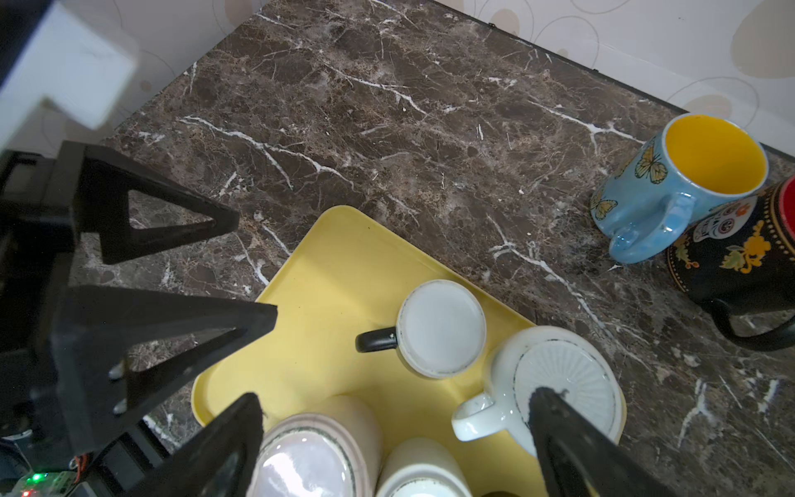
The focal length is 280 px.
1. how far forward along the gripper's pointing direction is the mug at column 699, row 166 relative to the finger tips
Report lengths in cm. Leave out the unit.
23.1
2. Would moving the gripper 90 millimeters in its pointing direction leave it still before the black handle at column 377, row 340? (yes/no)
Yes
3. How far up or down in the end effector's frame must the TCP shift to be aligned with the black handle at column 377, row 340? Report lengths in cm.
9.7 down
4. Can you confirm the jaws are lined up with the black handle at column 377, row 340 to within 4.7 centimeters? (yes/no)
No
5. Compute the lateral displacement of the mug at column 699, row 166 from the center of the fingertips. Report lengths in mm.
322 right
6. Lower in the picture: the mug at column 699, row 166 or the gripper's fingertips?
The gripper's fingertips
